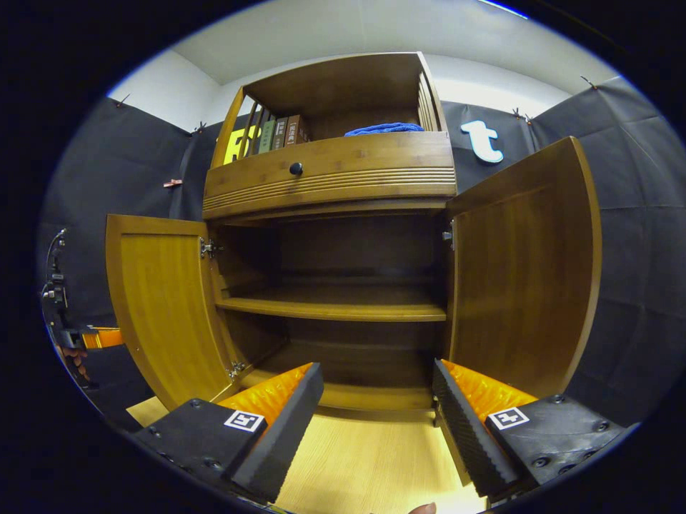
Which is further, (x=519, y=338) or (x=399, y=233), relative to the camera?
(x=399, y=233)

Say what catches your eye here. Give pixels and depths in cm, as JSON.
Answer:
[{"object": "shoe cabinet", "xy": [338, 185], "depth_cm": 40.4}]

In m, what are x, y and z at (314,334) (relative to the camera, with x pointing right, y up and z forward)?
(-0.125, -0.353, 0.875)

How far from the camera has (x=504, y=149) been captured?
856 mm

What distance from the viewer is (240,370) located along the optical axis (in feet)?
1.858

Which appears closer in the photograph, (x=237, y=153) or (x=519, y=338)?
(x=519, y=338)

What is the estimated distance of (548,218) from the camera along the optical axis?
0.118 m

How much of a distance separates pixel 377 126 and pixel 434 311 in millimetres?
493

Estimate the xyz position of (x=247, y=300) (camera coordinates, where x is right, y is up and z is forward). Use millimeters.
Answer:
(-261, -129, 572)

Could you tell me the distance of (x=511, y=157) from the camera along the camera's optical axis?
85.0 centimetres

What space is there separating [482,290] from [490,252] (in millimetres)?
57

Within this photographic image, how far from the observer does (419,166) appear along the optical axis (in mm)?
360

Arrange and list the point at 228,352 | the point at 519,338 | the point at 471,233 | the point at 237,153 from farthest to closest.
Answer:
1. the point at 237,153
2. the point at 228,352
3. the point at 471,233
4. the point at 519,338

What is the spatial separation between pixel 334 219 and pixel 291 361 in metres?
0.607

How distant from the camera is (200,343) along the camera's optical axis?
17.67 inches

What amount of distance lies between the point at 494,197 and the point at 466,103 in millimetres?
1274

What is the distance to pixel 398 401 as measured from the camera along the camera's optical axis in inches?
17.90

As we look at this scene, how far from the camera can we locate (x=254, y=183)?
45.7 cm
